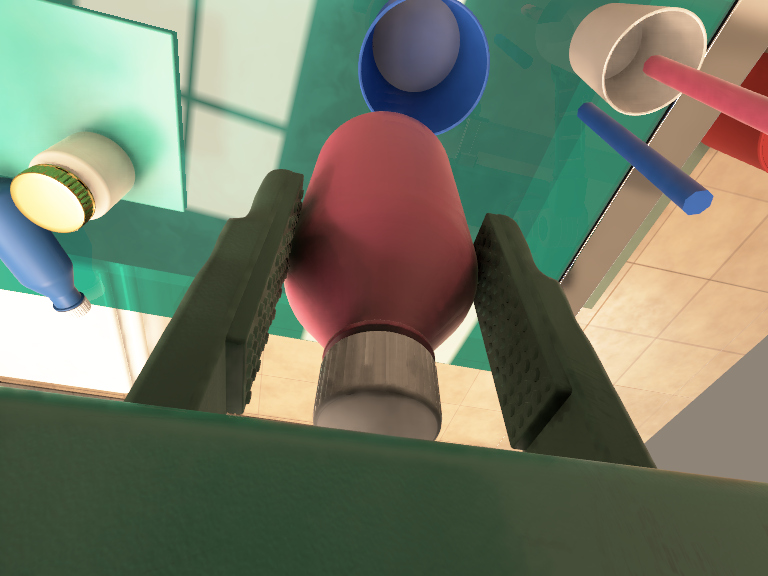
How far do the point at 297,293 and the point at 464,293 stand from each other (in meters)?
0.047

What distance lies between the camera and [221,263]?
0.086 m

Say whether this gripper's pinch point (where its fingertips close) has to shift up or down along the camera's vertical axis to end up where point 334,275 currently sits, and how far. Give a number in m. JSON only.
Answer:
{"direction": "down", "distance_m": 0.023}

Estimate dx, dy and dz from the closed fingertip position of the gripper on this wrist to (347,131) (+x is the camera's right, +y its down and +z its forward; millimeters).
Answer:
(-16, -33, 17)

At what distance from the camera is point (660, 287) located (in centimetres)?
170.7

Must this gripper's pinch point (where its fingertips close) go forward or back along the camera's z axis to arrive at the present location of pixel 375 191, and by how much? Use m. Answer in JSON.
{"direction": "back", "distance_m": 0.031}

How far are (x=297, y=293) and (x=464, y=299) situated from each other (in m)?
0.047

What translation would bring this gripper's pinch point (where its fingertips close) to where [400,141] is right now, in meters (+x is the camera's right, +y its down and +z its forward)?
(0.004, -0.024, 0.001)

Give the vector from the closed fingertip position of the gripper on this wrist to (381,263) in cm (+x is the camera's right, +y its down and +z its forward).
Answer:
(-0.3, 2.0, -3.9)

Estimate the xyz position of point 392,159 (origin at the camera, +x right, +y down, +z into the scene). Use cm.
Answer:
(0.3, -4.0, 13.1)

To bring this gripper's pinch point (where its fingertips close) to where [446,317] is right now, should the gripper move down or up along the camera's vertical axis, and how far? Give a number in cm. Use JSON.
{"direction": "down", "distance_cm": 3.4}

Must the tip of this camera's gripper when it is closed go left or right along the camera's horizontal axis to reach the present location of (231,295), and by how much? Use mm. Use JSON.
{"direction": "left", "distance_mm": 30}

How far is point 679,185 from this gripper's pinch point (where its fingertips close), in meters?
0.165

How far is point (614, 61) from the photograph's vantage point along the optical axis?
0.376 m

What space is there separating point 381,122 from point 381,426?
11.5cm

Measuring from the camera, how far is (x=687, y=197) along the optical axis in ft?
0.679

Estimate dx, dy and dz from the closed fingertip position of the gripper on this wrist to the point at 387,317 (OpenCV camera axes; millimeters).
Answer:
(-1, 33, -43)

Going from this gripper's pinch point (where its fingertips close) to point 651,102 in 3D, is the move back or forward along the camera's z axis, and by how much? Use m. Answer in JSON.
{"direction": "forward", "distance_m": 0.187}

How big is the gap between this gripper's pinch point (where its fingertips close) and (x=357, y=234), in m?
0.039

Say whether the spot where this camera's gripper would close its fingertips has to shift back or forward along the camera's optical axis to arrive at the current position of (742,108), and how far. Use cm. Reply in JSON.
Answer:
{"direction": "forward", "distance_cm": 7.6}
